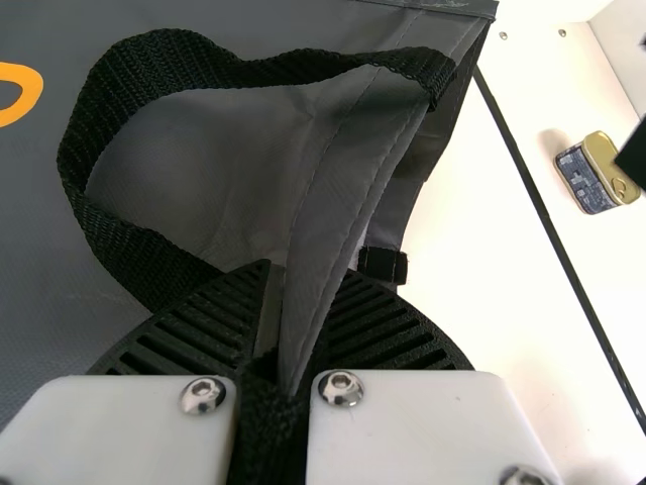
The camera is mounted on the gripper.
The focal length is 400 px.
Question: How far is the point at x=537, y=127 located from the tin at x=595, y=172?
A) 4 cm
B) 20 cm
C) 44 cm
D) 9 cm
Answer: D) 9 cm

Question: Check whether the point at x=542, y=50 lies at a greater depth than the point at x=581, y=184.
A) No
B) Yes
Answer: B) Yes

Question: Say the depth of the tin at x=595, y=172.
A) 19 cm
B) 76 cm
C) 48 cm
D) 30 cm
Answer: C) 48 cm

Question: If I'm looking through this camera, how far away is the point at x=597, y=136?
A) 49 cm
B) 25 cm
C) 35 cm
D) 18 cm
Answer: A) 49 cm

